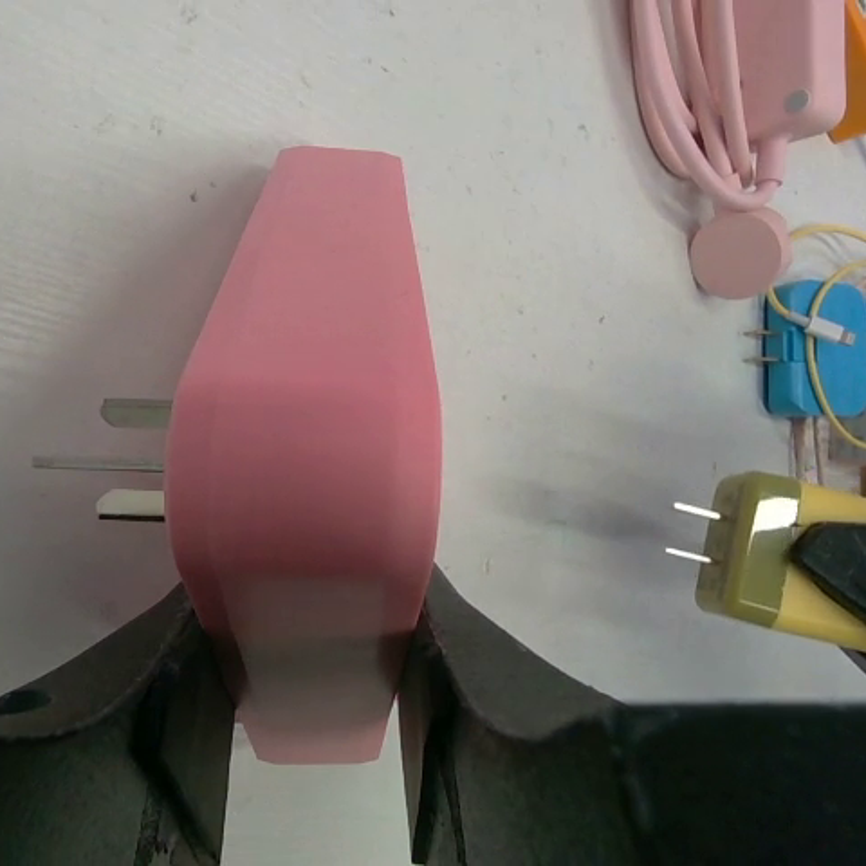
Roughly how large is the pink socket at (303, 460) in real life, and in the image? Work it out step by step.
Physical size ≈ 13.2 cm
Opposite edges: (303, 147), (303, 764)
Apparent size = 764 − 147 = 617 px
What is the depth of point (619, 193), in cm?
27.1
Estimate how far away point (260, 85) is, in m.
0.18
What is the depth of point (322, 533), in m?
0.08
